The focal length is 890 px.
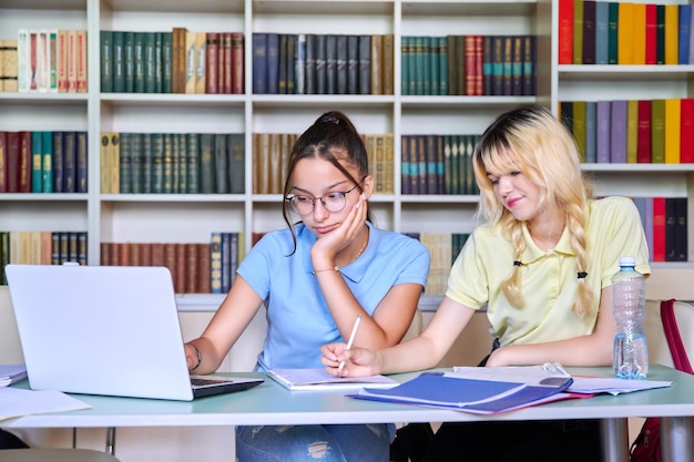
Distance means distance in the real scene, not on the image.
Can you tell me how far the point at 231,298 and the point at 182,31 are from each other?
1.89 m

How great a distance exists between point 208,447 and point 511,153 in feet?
3.81

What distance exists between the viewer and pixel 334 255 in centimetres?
180

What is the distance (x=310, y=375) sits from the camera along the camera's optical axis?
1.47 meters

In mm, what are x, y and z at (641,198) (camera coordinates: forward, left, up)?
(3545, -1179, 129)

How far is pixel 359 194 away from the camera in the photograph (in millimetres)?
1858

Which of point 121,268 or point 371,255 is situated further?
point 371,255

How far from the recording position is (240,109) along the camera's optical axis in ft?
12.2

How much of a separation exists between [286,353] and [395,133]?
1791mm

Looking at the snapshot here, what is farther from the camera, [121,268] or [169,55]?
[169,55]

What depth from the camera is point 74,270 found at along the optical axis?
4.06ft

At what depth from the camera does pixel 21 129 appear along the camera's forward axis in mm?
3668

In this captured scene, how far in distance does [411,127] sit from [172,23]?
3.58 ft

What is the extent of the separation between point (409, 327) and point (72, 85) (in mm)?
2071

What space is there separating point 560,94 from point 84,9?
2011 mm

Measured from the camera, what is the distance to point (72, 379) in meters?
1.31

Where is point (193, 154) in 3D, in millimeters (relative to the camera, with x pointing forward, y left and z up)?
(3494, 606, 302)

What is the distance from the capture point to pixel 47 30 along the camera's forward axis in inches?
135

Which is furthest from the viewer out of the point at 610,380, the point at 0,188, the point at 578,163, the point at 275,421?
the point at 0,188

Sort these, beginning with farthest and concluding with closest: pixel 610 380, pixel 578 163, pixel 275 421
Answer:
pixel 578 163 → pixel 610 380 → pixel 275 421

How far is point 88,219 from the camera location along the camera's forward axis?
3.55 meters

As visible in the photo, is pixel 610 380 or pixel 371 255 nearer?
pixel 610 380

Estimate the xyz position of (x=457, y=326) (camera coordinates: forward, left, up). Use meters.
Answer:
(1.80, -0.22, -0.19)
